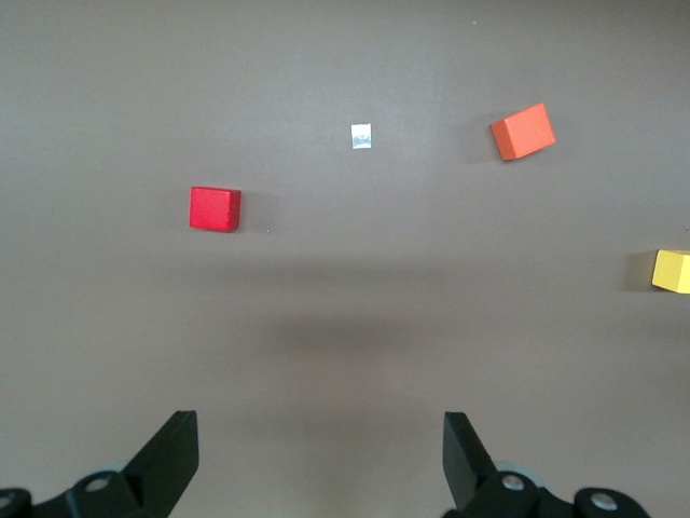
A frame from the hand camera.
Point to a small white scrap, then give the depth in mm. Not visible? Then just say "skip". (362, 137), 532 mm
